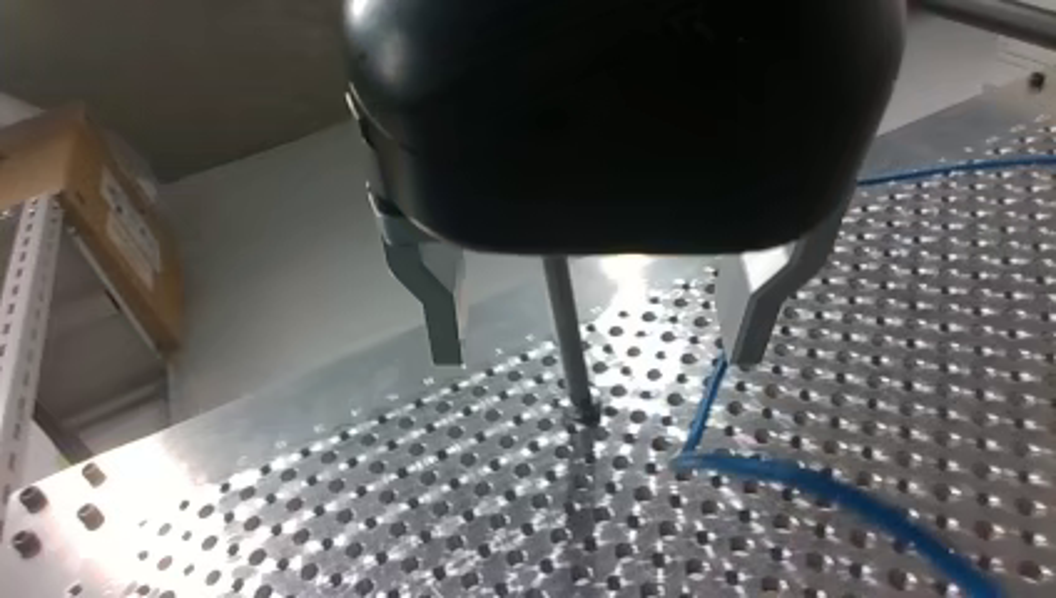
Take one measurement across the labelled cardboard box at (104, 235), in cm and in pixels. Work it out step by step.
Real span ≈ 57.4 cm
Edges: (16, 125), (180, 331)
Span in the image = √((180 − 16)² + (331 − 125)²) = 263 px
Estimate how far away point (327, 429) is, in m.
0.386
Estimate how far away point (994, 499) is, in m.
0.291
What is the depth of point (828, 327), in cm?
37.8
